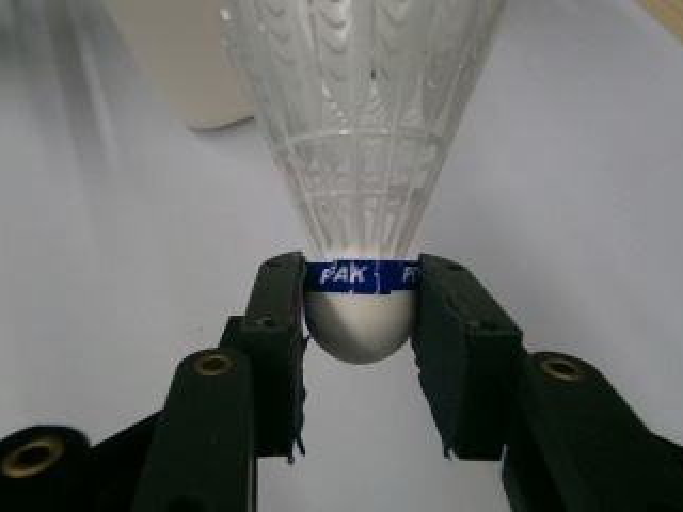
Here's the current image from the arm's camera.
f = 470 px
- For the log: distance between the surface at (323,80) and the surface at (590,410)?
- 59 mm
- How far back from the lens is the surface at (316,154)?
- 77 mm
- distance camera the surface at (323,80)
- 72 mm
- distance from camera to the surface at (551,323)?
- 256 mm
- What distance is there between the surface at (581,321) and the surface at (316,154)?
- 228 mm
- Distance from the surface at (664,325) to the surface at (551,323)?
- 58 mm
- what depth is the surface at (590,410) at
- 60 mm
